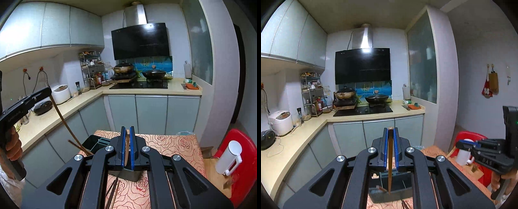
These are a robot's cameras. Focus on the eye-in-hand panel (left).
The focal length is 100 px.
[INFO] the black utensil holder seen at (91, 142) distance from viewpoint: 0.368 m
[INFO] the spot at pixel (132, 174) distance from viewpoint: 0.270 m
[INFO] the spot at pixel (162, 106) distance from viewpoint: 1.047 m
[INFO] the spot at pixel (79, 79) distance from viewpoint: 1.299 m
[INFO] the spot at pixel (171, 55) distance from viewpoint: 1.225 m
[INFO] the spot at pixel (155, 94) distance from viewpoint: 1.030 m
